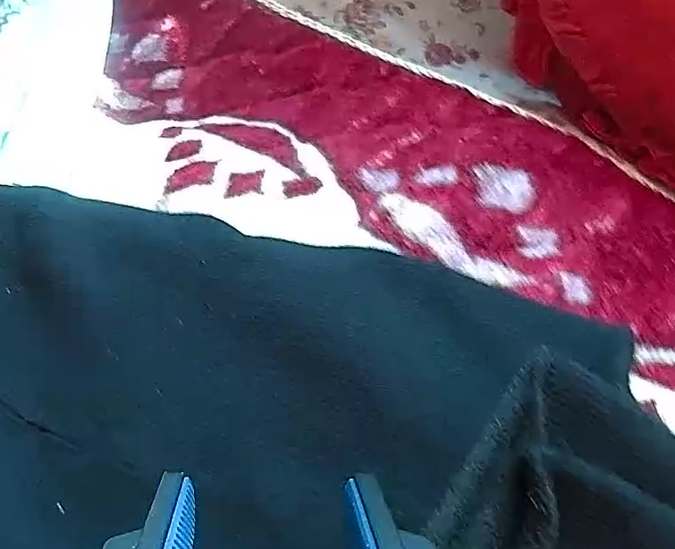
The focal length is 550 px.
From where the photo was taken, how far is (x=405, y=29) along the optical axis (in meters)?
0.415

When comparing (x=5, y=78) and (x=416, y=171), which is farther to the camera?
(x=5, y=78)

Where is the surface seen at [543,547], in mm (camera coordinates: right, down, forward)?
(49, 60, 109)

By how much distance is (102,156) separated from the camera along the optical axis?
0.302 metres

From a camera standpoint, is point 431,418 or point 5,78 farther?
point 5,78

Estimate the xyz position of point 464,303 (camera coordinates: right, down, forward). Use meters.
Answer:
(0.040, 0.008, 0.170)

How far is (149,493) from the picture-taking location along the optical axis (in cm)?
14.4

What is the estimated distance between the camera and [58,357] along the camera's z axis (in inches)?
6.89

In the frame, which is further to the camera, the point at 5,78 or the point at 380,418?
the point at 5,78

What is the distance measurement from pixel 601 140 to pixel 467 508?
265mm

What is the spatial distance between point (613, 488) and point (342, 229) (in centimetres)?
14.7

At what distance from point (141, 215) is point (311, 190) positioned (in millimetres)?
79

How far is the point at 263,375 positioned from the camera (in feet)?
0.524

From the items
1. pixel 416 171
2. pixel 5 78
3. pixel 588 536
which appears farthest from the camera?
pixel 5 78

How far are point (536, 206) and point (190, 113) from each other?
214 millimetres

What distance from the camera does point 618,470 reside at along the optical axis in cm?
11.5

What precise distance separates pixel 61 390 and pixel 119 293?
0.040 m

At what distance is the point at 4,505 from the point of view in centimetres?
14.2

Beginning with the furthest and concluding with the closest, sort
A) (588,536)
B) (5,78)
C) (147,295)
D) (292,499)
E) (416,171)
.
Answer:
(5,78), (416,171), (147,295), (292,499), (588,536)

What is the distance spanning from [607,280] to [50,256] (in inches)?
8.73

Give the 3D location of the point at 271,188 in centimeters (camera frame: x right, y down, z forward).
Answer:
(-3.0, -4.1, 25.7)

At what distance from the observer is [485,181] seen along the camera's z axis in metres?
0.230

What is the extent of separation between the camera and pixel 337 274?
0.584ft
